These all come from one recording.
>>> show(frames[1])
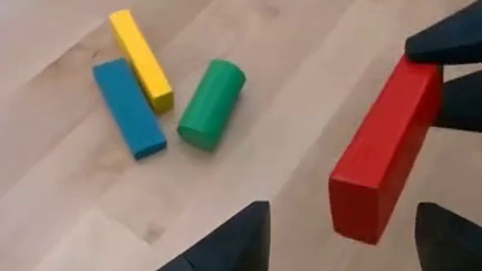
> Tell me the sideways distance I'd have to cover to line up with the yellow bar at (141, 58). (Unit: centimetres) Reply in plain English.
The side offset from the fingertips to the yellow bar at (141, 58) works out to 12.5 cm left.
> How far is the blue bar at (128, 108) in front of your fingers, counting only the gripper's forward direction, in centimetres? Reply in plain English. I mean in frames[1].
Depth-wise, along the approach, the blue bar at (128, 108) lies in front of the fingers by 18.6 cm.
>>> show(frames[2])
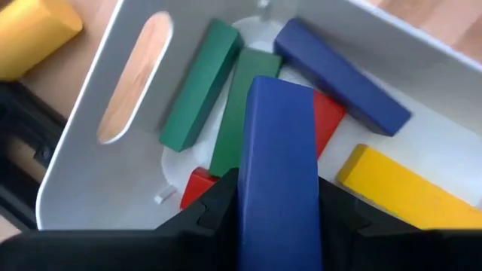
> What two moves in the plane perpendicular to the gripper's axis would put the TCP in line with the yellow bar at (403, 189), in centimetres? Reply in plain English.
The in-plane displacement between the gripper axis and the yellow bar at (403, 189) amounts to 7.2 cm right and 1.2 cm down.
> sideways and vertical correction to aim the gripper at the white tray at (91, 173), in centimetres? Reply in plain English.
The lateral and vertical move bringing the gripper in line with the white tray at (91, 173) is 7.4 cm left and 0.6 cm up.
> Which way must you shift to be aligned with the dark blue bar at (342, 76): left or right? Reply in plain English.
Horizontally, the dark blue bar at (342, 76) is offset from the gripper to the right.
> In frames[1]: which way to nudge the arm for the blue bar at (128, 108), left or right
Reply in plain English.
To center on the blue bar at (128, 108), the arm must translate left.
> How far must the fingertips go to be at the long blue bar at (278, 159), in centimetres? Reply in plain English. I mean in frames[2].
From the end effector fingertips to the long blue bar at (278, 159) it is 3.3 cm.
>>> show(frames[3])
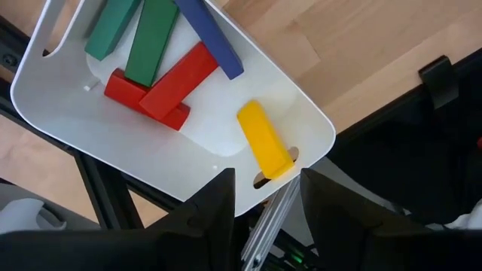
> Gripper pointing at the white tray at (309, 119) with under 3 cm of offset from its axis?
no
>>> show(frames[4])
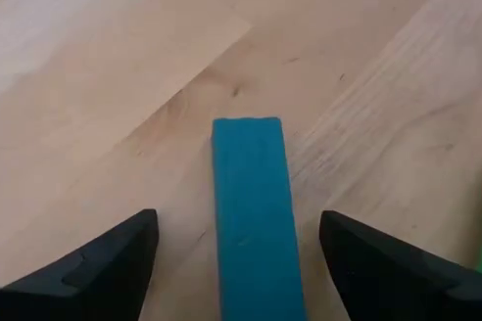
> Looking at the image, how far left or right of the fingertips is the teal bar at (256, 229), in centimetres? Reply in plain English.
To be in line with the teal bar at (256, 229), the fingertips should slide 0.4 cm right.
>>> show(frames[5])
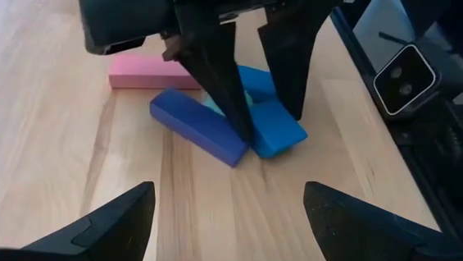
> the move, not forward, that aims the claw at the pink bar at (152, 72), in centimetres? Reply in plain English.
The planar move that aligns the end effector with the pink bar at (152, 72) is 5.1 cm left and 4.1 cm up.
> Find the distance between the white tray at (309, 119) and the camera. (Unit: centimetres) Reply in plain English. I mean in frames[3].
The distance between the lens and the white tray at (309, 119) is 21.6 cm.
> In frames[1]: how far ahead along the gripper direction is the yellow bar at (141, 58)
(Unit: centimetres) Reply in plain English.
Measured along the approach axis, the fingertips are short of the yellow bar at (141, 58) by 20.6 cm.
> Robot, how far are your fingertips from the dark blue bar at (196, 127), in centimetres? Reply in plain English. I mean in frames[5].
The dark blue bar at (196, 127) lies roughly 8.8 cm from the fingertips.
